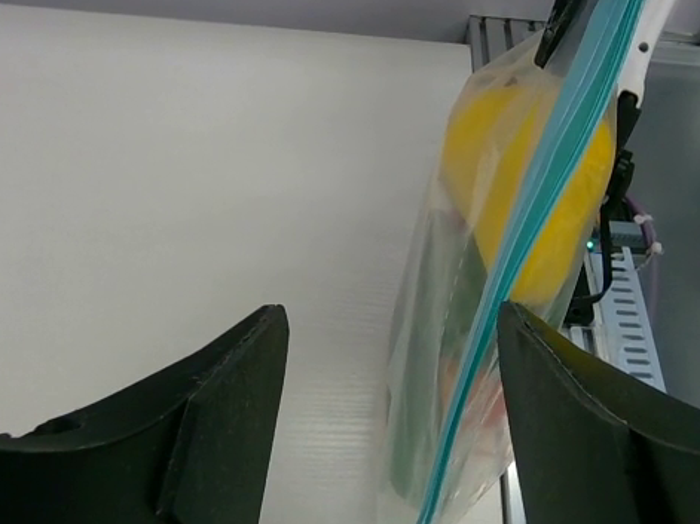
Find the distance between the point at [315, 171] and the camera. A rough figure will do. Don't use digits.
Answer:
Fifty-four centimetres
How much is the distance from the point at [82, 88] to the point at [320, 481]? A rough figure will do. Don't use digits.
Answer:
Forty-five centimetres
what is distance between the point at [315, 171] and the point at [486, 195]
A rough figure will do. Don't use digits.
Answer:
Thirty-four centimetres
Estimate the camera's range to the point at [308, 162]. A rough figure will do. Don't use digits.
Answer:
Fifty-four centimetres
